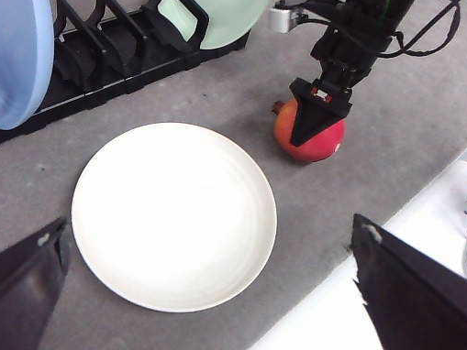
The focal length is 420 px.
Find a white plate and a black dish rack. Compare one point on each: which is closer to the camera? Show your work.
White plate: pixel (174, 221), depth ≈ 43.3 cm
Black dish rack: pixel (131, 60), depth ≈ 51.3 cm
Depths: 43.3 < 51.3
Closer: white plate
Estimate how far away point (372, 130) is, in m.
0.57
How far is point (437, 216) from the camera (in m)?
0.51
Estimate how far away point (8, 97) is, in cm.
44.8
